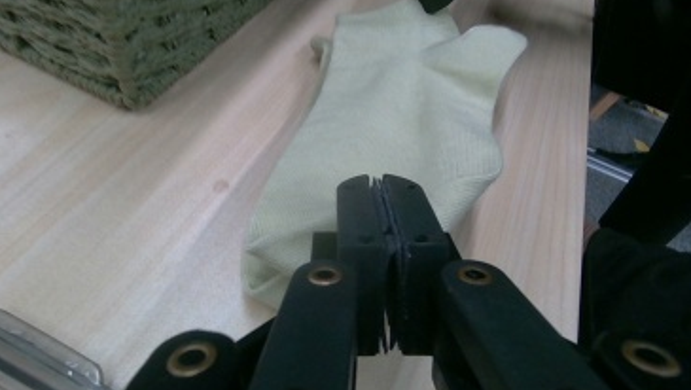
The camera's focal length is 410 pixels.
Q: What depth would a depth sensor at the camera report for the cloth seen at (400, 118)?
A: around 0.145 metres
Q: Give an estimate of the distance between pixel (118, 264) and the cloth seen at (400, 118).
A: around 0.109 metres
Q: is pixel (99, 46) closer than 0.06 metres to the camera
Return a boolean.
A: false
